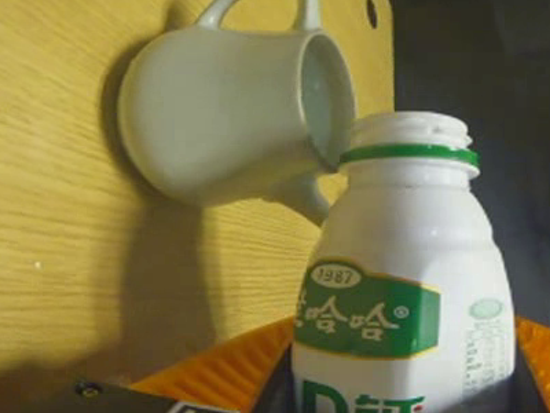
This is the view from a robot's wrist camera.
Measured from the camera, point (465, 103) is 54.0 centimeters away.
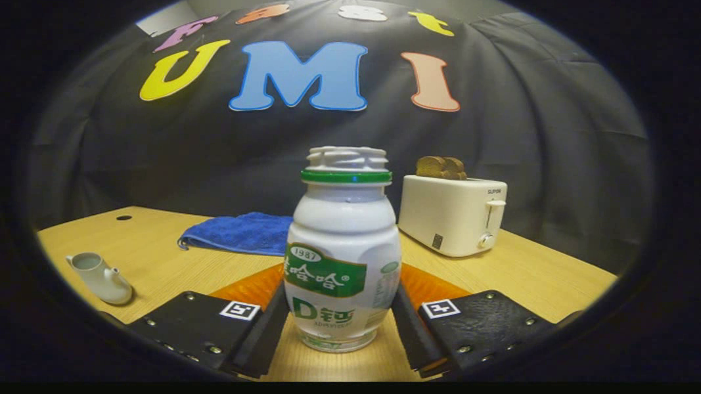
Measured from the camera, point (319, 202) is 8.9 centimeters away.
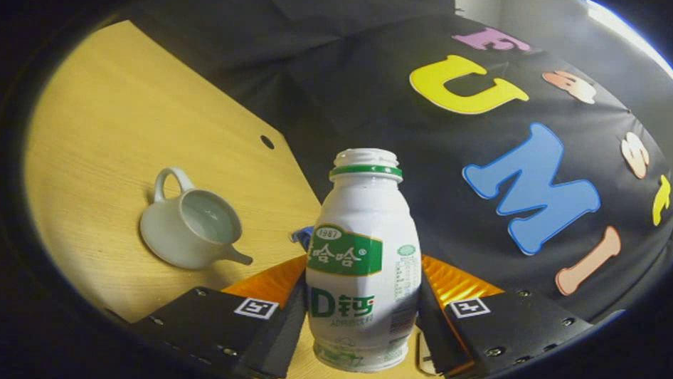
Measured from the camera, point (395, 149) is 54.3 centimeters away.
